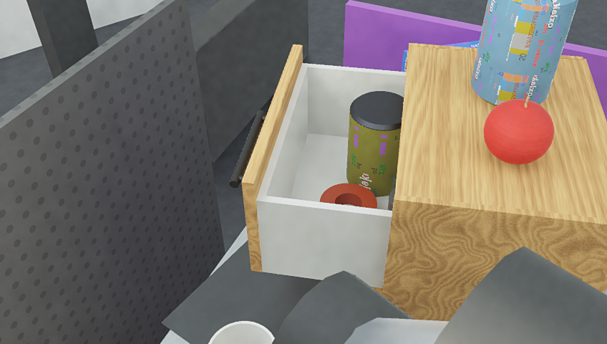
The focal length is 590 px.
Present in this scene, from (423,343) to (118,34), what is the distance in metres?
0.910

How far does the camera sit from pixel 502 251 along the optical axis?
54.1 cm

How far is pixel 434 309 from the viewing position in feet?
2.022

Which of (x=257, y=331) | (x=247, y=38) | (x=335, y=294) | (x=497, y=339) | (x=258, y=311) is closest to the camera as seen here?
(x=497, y=339)

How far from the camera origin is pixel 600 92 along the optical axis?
965 millimetres

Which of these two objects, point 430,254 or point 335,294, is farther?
point 430,254

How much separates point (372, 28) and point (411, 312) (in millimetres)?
605

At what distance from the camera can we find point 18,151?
0.881 metres

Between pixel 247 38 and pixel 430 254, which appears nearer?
pixel 430 254

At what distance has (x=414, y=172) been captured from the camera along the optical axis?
54.9 cm

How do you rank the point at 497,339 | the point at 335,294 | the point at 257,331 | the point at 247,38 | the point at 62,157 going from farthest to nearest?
the point at 247,38 > the point at 62,157 > the point at 257,331 > the point at 335,294 > the point at 497,339

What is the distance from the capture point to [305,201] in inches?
22.42

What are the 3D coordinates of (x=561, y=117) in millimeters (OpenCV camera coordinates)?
(265, -56, 609)

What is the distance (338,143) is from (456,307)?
284 millimetres

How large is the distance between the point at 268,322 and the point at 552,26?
0.485 metres

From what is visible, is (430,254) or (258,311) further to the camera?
(258,311)

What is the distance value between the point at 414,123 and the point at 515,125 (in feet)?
0.365

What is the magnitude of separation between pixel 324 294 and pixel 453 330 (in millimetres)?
177

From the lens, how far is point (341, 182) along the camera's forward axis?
0.744 metres

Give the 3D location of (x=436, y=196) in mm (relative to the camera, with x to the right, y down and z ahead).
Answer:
(118, 22, 525)

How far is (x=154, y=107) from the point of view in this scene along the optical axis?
45.85 inches

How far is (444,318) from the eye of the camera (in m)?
0.623

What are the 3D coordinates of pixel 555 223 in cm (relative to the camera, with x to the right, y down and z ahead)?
(21.5, 4.4, 50.7)
